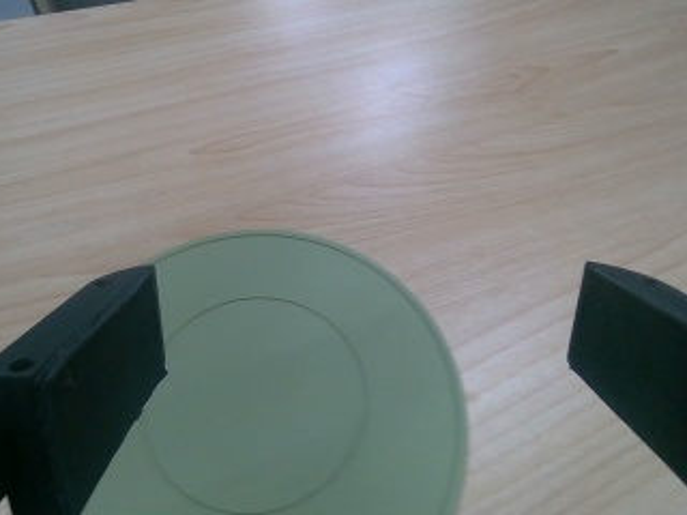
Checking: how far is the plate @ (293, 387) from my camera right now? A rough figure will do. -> About 18cm.
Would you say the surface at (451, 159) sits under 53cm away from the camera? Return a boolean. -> true
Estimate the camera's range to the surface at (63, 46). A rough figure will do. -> It's roughly 30cm from the lens.
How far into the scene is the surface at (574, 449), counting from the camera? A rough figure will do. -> Roughly 18cm from the viewpoint.
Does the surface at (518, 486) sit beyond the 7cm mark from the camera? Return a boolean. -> true
